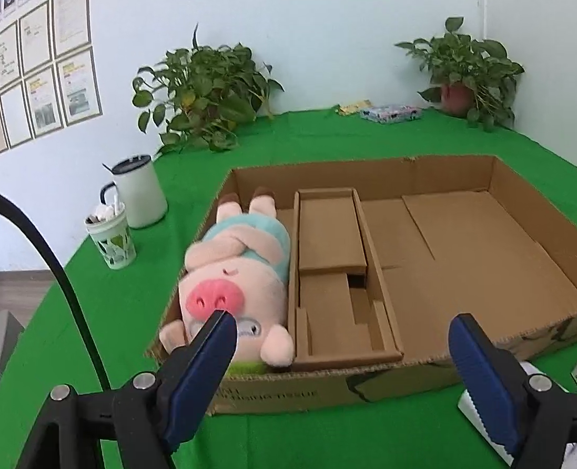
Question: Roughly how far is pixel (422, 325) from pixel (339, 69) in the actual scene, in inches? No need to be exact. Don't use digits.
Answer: Forty inches

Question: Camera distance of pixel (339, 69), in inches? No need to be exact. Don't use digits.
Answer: Forty-one inches

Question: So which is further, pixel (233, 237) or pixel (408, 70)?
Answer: Pixel (408, 70)

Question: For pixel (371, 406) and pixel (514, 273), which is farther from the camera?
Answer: Pixel (514, 273)

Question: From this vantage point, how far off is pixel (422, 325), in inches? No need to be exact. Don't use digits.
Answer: Eleven inches

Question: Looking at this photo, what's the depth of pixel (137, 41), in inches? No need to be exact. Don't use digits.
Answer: Thirty-eight inches

